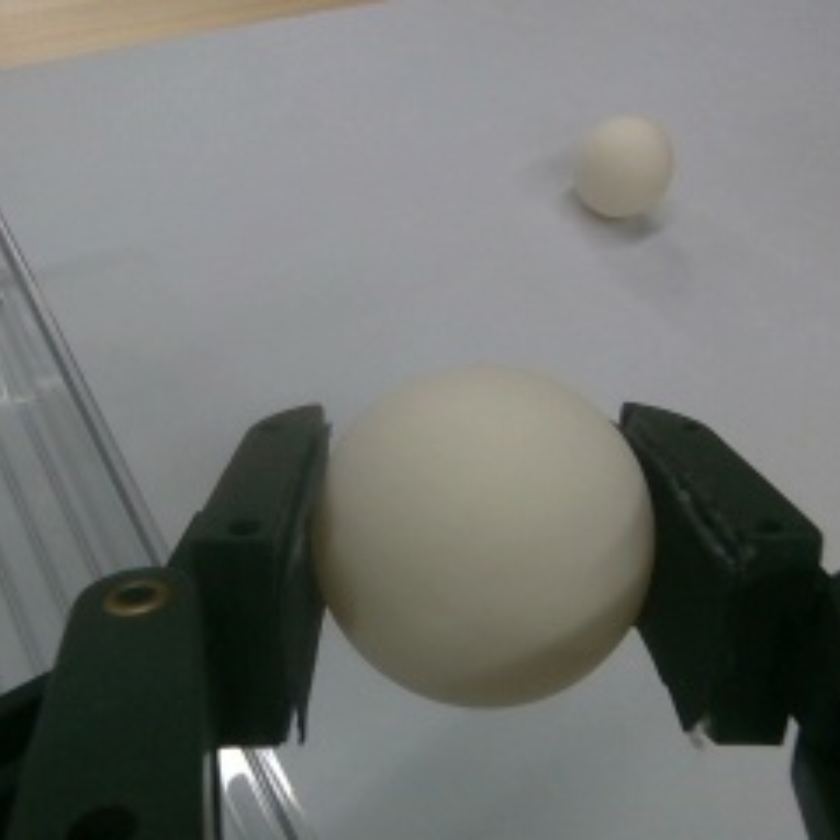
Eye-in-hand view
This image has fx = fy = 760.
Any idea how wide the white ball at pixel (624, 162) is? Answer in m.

About 0.037 metres

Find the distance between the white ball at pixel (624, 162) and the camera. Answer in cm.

About 29.2 centimetres

